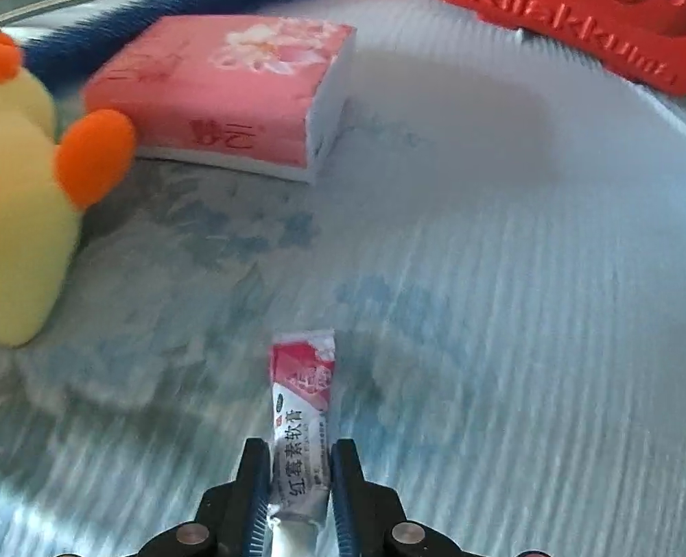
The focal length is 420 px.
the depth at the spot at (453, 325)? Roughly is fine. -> Approx. 17 cm
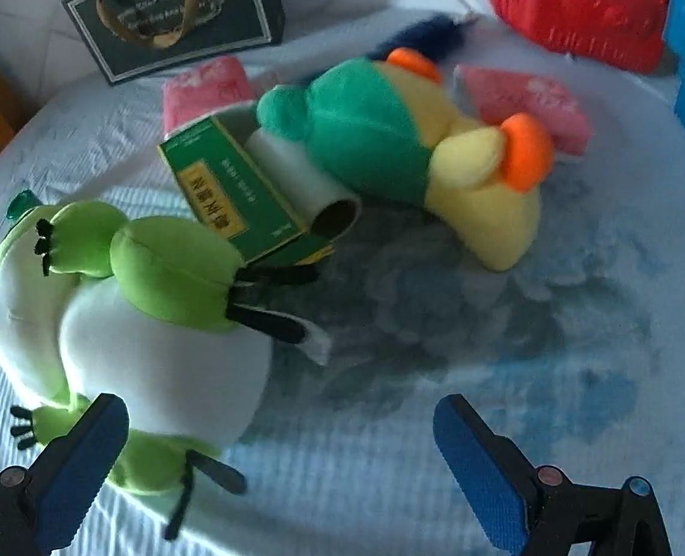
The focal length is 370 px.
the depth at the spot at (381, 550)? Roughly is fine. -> Approx. 17 cm
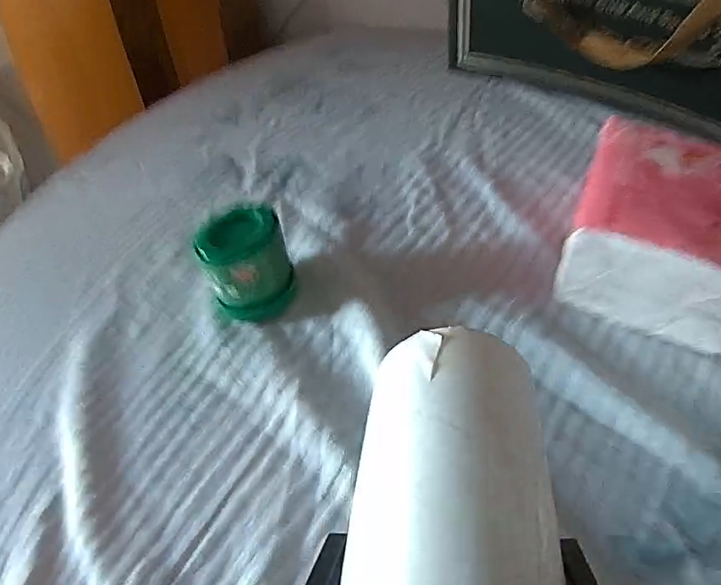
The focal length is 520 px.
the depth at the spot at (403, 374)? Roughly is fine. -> Approx. 12 cm
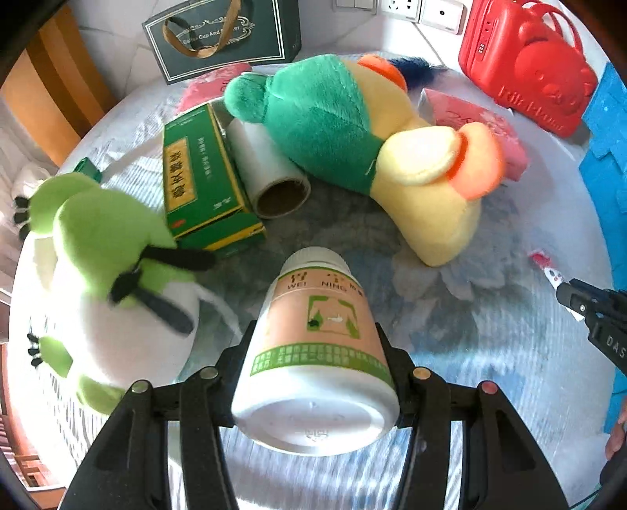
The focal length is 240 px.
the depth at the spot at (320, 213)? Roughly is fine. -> Approx. 19 cm
